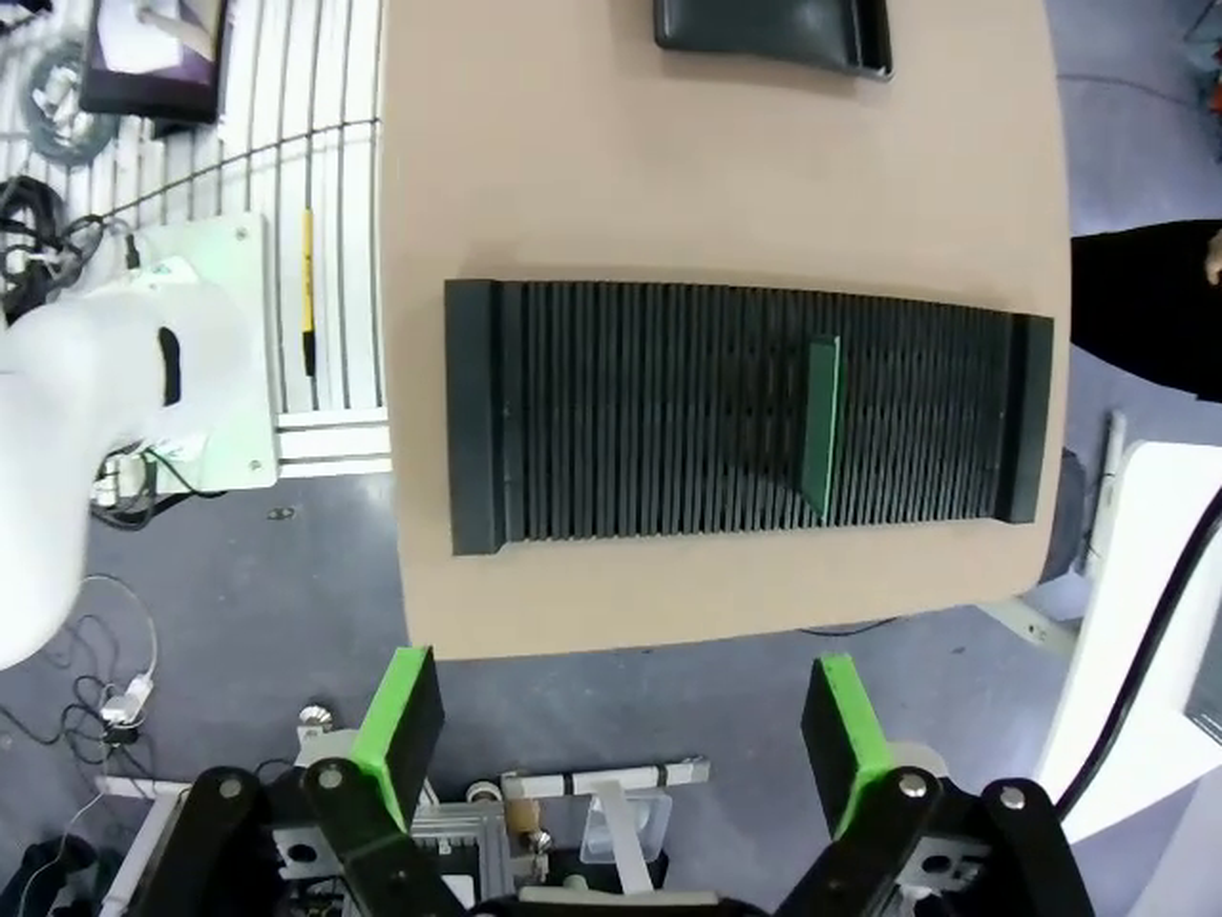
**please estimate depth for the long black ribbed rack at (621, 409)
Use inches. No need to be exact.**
Roughly 18 in from the viewpoint.

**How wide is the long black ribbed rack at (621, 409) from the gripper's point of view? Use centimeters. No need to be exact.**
It's about 17 cm across.

